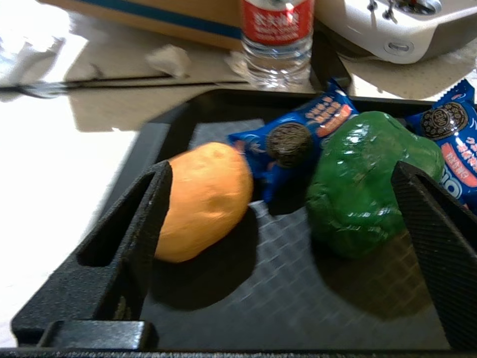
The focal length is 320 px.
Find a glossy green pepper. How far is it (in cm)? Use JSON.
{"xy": [356, 222], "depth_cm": 18.3}
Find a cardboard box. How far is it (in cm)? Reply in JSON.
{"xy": [201, 21], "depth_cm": 35.7}
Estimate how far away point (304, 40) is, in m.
0.288
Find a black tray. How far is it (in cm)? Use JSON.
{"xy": [266, 294], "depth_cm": 21.1}
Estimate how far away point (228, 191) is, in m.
0.207
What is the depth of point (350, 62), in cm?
35.7
